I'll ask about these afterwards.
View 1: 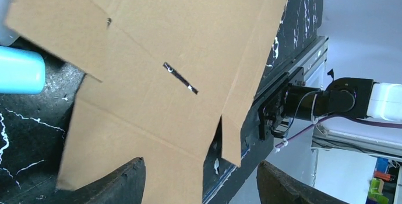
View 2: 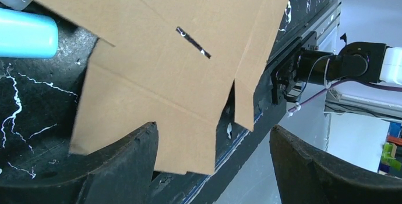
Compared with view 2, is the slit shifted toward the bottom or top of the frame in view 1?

Bottom.

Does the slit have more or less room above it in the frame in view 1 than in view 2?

More.

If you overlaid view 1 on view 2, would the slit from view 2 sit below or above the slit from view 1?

Above.

